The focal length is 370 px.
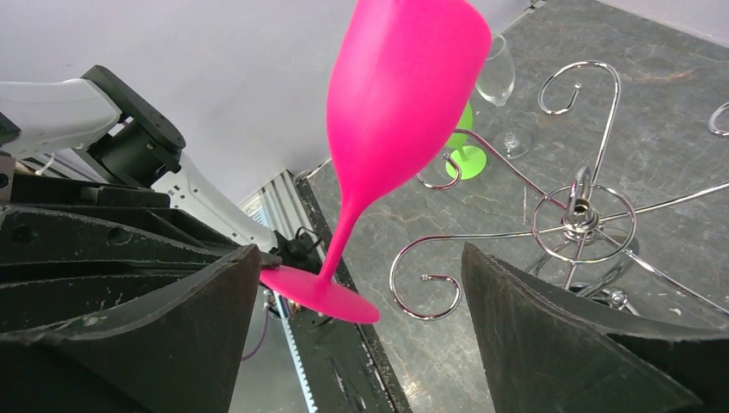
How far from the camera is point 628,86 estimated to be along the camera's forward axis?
61.4 cm

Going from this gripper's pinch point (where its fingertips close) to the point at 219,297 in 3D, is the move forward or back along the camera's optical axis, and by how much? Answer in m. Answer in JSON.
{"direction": "back", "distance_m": 0.043}

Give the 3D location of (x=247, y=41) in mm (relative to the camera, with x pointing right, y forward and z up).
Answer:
(-216, 689, 310)

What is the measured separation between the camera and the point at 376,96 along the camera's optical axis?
0.18 meters

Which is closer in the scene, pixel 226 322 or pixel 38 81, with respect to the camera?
pixel 226 322

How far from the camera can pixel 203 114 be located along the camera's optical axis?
74.6cm

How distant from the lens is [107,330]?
0.212ft

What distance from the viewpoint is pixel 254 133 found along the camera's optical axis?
2.692 ft

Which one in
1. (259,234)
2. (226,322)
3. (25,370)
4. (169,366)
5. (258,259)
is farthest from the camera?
(259,234)

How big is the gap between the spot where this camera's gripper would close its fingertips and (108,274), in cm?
11.4

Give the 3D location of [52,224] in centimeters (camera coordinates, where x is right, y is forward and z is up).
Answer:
(-12.4, 14.7, -0.6)

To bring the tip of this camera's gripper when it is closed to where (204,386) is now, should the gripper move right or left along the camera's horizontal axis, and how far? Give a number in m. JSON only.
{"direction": "left", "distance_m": 0.041}

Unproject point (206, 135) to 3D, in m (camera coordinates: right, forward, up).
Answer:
(-0.329, 0.779, 0.153)

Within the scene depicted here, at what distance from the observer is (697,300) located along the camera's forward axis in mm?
437

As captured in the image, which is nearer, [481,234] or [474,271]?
[474,271]

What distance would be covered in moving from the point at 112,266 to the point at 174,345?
0.11 metres

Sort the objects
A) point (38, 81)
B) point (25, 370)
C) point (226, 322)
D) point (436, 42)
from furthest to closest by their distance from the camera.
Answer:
point (38, 81), point (436, 42), point (226, 322), point (25, 370)

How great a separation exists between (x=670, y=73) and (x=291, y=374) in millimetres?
794

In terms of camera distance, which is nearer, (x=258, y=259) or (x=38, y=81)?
(x=258, y=259)

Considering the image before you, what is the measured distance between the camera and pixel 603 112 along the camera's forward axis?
61.2cm

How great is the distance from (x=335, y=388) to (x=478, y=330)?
520mm

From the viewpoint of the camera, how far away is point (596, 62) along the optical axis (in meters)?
0.64

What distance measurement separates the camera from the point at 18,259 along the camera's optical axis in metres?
0.14

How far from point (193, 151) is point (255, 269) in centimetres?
73.8

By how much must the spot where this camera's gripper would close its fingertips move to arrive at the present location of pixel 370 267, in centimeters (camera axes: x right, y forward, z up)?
(1.6, 51.8, -8.9)
